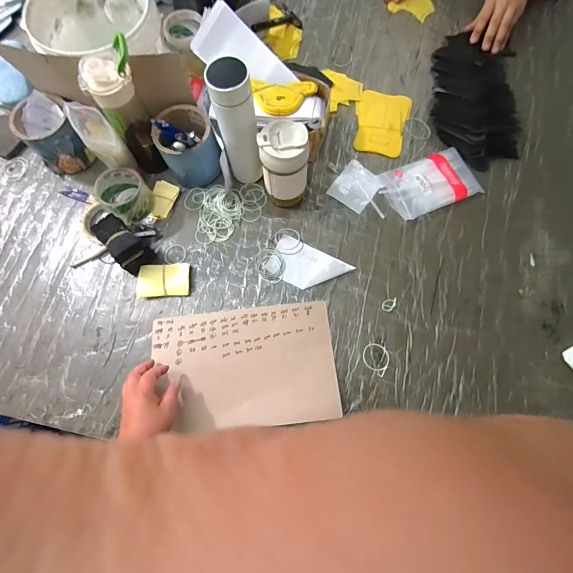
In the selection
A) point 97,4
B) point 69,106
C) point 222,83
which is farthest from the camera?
point 97,4

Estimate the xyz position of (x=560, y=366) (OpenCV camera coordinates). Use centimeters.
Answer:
(46.1, 13.5, 53.1)

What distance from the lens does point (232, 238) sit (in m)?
0.622

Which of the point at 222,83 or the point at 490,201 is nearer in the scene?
the point at 222,83

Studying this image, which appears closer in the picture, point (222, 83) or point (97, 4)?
point (222, 83)

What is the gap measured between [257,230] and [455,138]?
44.3 centimetres

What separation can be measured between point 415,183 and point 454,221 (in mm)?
107

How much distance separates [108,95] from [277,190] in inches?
11.90

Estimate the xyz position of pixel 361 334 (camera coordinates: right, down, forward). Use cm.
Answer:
(13.4, 8.6, 56.4)

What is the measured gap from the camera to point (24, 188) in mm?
660

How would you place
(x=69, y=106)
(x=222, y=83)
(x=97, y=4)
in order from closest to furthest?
(x=222, y=83) < (x=69, y=106) < (x=97, y=4)

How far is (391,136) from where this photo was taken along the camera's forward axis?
66.5 cm

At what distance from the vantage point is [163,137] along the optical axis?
1.910 feet

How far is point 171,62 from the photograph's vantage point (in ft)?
1.675

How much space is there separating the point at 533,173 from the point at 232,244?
24.46 inches

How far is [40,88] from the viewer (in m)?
0.590

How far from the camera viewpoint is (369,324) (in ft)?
1.865

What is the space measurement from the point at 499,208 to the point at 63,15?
35.27 inches

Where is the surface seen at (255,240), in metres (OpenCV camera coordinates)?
(-0.061, -0.091, 0.621)

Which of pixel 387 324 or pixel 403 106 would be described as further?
pixel 403 106

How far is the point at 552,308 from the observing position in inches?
22.10

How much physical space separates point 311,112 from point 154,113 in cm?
28.1

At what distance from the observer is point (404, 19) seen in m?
0.745
